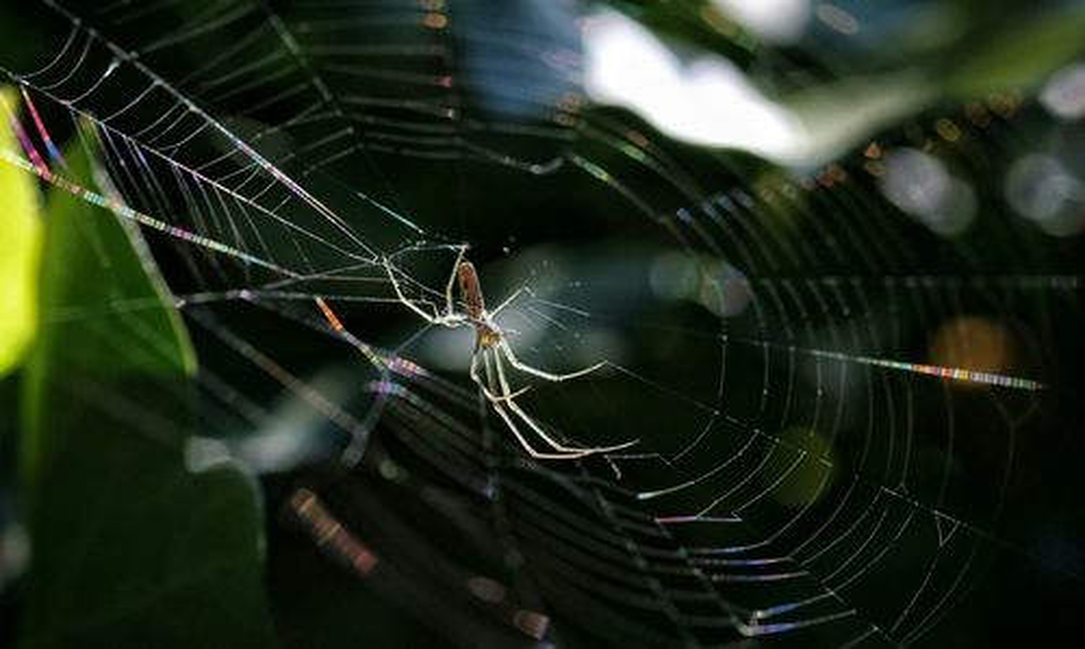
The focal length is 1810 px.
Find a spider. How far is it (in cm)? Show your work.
Location: (495, 357)
Edge pixels: (385, 257), (573, 459)
Size in pixels = sqrt((573 - 385)^2 + (459 - 257)^2) = 276 px
Actual size: about 2.5 cm
Distance = focal length * actual size / size in pixels = 1810 * 2.5 / 276 = 16.4 cm
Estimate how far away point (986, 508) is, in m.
0.156
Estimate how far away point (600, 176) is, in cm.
15.5
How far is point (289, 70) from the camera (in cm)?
14.5
